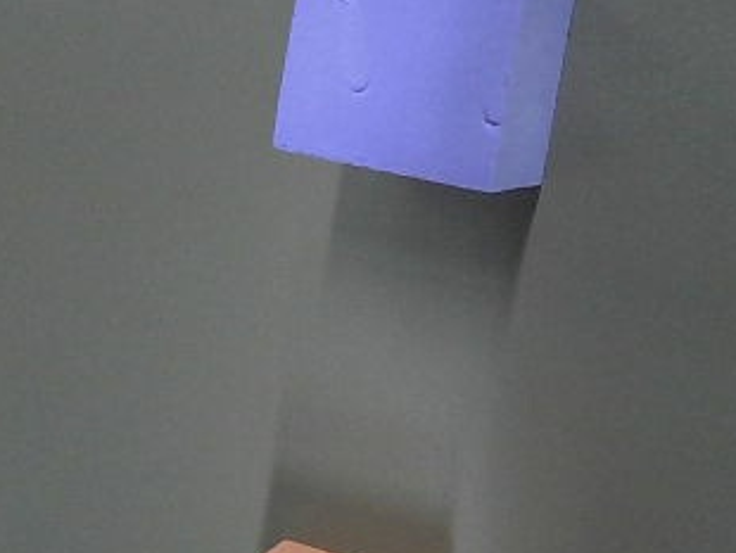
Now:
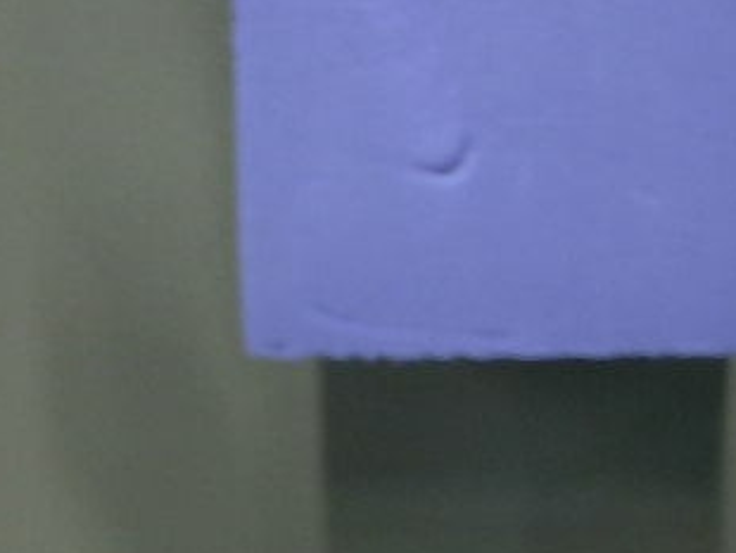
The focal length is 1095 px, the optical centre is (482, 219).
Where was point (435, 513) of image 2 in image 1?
[380, 260]
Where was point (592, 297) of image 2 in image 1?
[403, 152]
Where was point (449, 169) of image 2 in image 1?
[360, 91]
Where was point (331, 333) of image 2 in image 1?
[306, 145]
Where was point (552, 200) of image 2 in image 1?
[395, 111]
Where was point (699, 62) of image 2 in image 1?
[460, 68]
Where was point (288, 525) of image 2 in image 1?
[311, 250]
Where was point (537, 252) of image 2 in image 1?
[386, 130]
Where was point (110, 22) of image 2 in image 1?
out of view
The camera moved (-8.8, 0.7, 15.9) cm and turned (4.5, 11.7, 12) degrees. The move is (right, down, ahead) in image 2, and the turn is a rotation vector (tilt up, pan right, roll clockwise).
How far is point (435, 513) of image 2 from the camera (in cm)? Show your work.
In image 1: (380, 260)
Lens distortion: small
Without the rotation = (380, 260) rotated by (-4.5, -11.7, -12) degrees = (168, 395)
Disparity in x = 168 - 435 = -267 px
Pixels from centre = 168 - 482 = -314 px
Depth = (focal length · move right - pixels from centre · move ahead) / disparity = (1095 · (-8.8) - (-314) · 15.9) / (-267) = (-9636 - (-4992.6)) / (-267) = -4643.4 / (-267) = 17.4 cm
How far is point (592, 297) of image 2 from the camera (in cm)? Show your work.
In image 1: (403, 152)
Lens distortion: small
Without the rotation = (403, 152) rotated by (-4.5, -11.7, -12) degrees = (170, 279)
Disparity in x = 170 - 592 = -422 px
Pixels from centre = 170 - 482 = -312 px
Depth = (focal length · move right - pixels from centre · move ahead) / disparity = (1095 · (-8.8) - (-312) · 15.9) / (-422) = (-9636 - (-4960.8)) / (-422) = -4675.2 / (-422) = 11.1 cm
